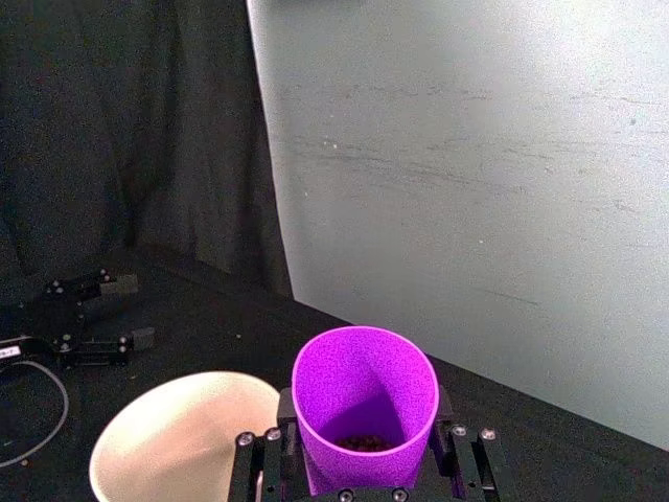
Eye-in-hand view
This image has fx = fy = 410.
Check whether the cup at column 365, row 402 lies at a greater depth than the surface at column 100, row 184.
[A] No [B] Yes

[A] No

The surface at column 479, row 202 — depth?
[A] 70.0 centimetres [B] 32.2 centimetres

[A] 70.0 centimetres

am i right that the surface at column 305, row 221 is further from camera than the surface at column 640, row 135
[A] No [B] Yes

[B] Yes

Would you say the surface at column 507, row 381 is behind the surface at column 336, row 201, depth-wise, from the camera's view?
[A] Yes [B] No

[B] No

